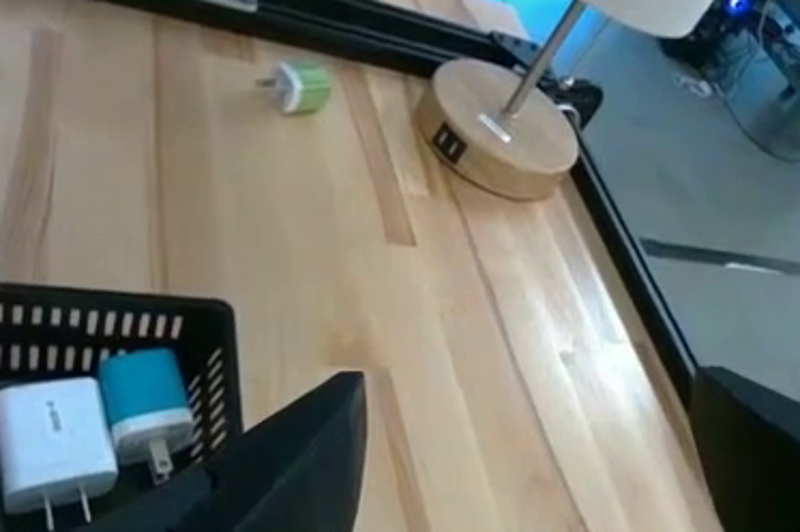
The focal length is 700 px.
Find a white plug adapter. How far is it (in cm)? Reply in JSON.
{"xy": [58, 462], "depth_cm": 27.0}
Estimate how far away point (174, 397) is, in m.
0.301
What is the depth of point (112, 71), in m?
0.451
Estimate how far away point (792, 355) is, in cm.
226.0
